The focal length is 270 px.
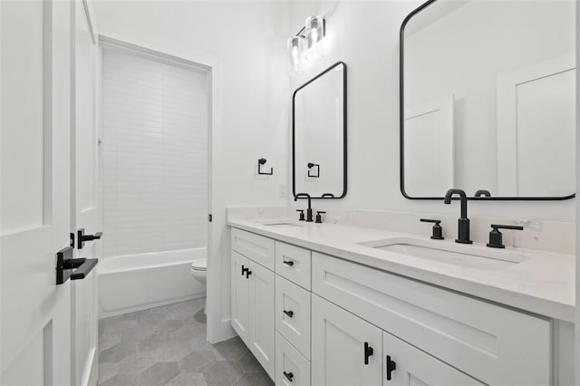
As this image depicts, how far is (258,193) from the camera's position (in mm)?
2148

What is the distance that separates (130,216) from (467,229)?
128 inches

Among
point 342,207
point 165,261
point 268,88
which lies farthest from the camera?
point 165,261

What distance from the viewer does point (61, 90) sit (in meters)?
0.65

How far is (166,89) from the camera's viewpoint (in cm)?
330

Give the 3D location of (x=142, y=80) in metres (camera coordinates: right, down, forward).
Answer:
(-1.75, -1.34, 3.17)

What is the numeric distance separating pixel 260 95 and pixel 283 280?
1519mm

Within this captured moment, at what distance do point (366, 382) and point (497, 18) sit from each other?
1387 mm

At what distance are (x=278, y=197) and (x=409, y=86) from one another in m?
1.28

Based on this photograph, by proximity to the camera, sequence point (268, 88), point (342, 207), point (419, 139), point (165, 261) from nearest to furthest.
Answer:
point (419, 139), point (342, 207), point (268, 88), point (165, 261)

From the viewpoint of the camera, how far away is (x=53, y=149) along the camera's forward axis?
58 centimetres

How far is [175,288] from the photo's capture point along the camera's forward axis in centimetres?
262

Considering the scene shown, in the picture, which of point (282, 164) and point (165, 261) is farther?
point (165, 261)

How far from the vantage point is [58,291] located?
1.99 feet

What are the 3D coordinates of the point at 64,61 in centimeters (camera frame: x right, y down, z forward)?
(-58, -34, 68)

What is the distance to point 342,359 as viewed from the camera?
2.98ft

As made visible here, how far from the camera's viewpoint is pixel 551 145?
898 millimetres

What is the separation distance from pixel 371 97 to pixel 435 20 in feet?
1.48

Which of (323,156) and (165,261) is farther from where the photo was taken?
(165,261)

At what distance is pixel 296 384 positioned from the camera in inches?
45.9

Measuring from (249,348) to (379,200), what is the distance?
1.18m

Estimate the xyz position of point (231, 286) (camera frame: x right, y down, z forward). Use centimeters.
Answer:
(-43, 69, 197)

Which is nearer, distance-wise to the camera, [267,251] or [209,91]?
[267,251]
